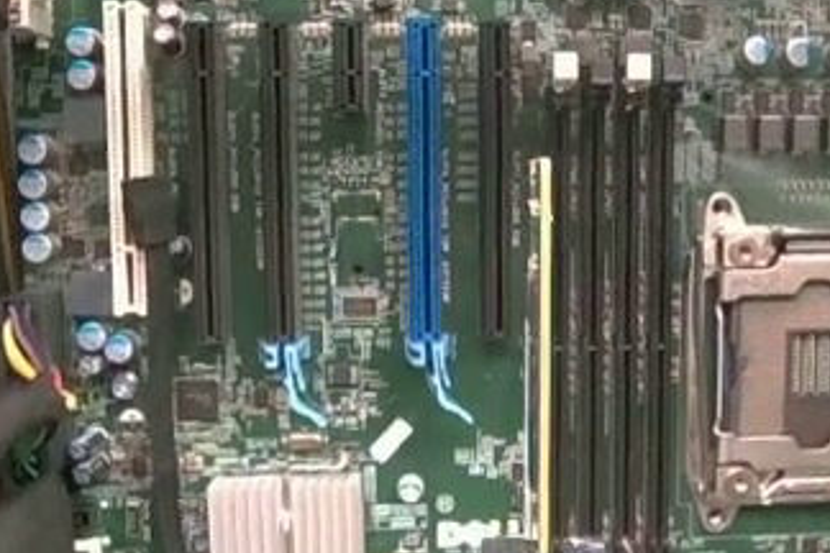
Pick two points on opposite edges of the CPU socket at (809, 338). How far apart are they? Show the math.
True size: about 8.2 cm
Opposite edges: (809, 231), (809, 503)
Apparent size = 503 - 231 = 272 px
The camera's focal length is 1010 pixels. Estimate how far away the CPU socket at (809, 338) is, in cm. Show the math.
Distance from the camera = focal length * true size / apparent size = 1010 * 8.2 / 272 = 30.4 cm
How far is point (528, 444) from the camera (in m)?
0.302
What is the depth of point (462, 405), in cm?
30.0
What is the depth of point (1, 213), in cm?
27.8
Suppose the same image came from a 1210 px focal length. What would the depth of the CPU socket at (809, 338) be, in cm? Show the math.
Distance from the camera = focal length * true size / apparent size = 1210 * 8.2 / 272 = 36.5 cm
